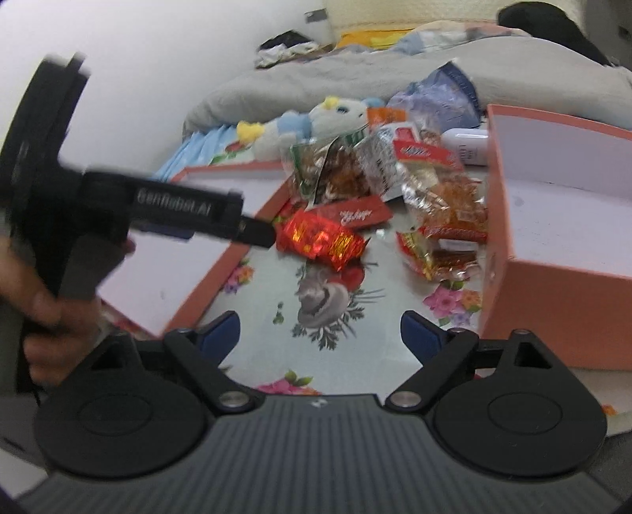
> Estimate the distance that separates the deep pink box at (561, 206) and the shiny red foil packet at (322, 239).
Somewhere around 34.3 cm.
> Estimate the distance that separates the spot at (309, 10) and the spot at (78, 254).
Somewhere around 235.5 cm.
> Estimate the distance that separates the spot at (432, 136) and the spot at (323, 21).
Somewhere around 198.6 cm.
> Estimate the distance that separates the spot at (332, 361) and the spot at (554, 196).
Somewhere around 38.3 cm.
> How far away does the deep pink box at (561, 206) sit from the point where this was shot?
30.8 cm, roughly.
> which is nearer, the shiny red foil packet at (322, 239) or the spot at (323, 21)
Closer: the shiny red foil packet at (322, 239)
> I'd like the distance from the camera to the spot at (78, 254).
Its depth is about 10.8 cm.
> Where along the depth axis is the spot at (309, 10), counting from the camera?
Approximately 168.3 cm.
